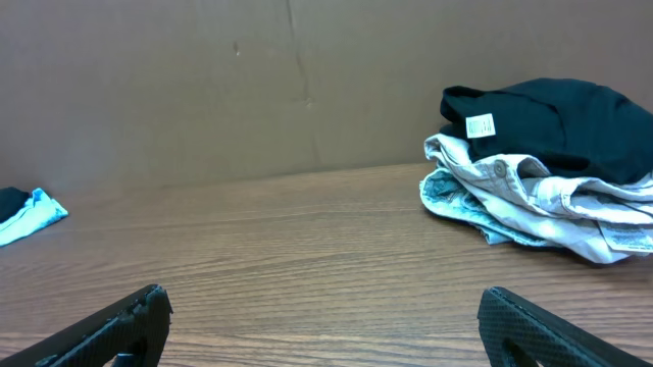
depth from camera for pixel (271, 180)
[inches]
about 25.6 inches
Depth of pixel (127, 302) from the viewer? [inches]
about 3.1 inches
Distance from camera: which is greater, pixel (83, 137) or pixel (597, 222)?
pixel (83, 137)
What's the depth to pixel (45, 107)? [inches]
about 25.2 inches
